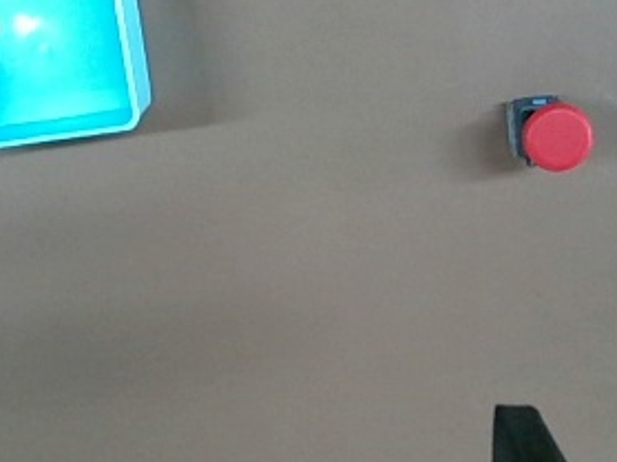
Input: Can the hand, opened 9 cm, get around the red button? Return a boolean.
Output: true
